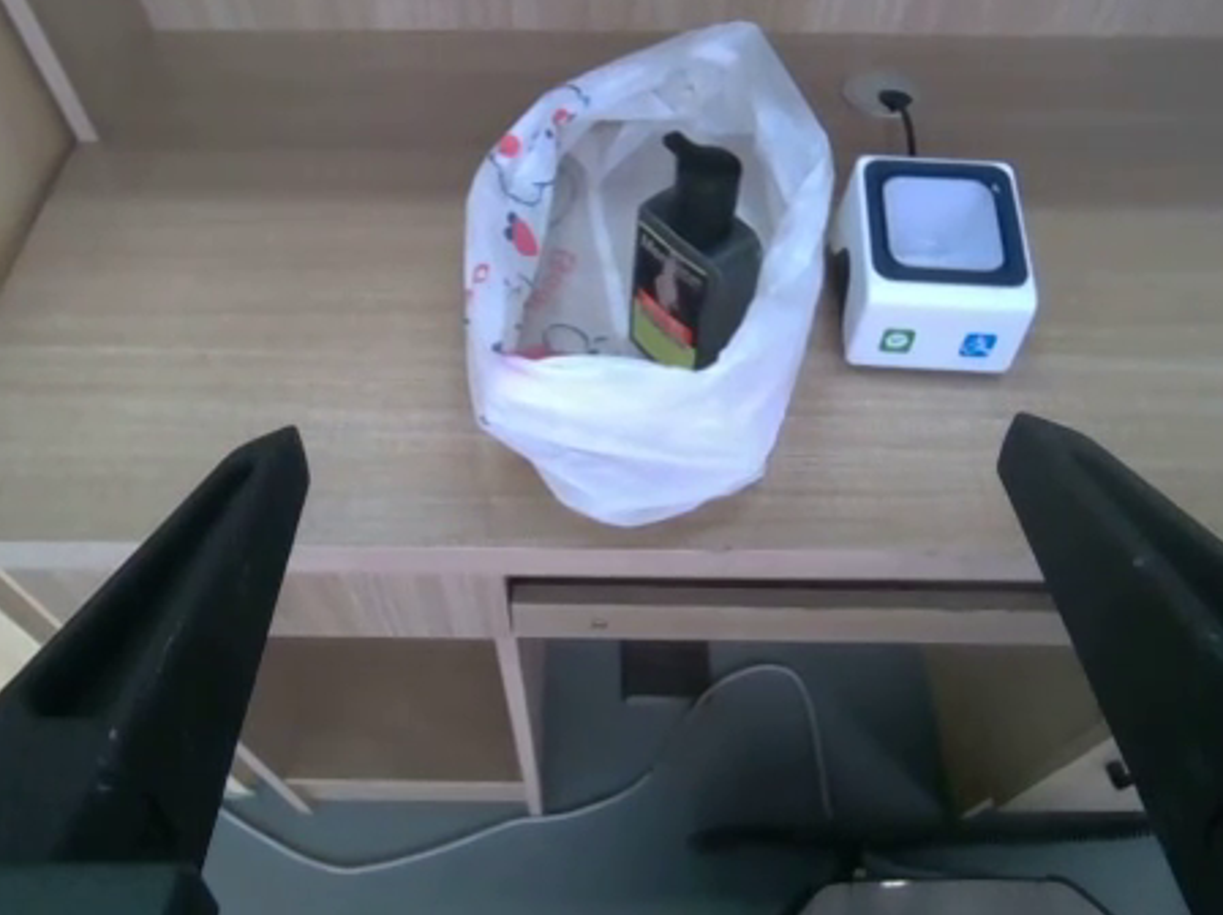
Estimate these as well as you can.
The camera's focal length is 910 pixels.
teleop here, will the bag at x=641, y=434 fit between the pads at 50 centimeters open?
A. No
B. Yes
B
